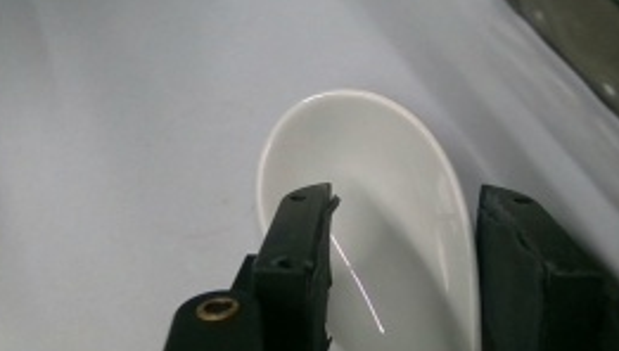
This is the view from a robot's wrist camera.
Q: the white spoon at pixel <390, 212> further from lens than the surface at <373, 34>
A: No
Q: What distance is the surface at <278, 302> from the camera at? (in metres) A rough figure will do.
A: Estimated at 0.07 m.
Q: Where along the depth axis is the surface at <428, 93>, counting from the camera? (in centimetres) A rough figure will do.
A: 13 cm from the camera.
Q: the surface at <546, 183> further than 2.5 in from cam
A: Yes
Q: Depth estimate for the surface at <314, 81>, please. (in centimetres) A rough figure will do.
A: 14 cm.
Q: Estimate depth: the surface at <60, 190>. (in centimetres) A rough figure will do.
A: 15 cm from the camera.
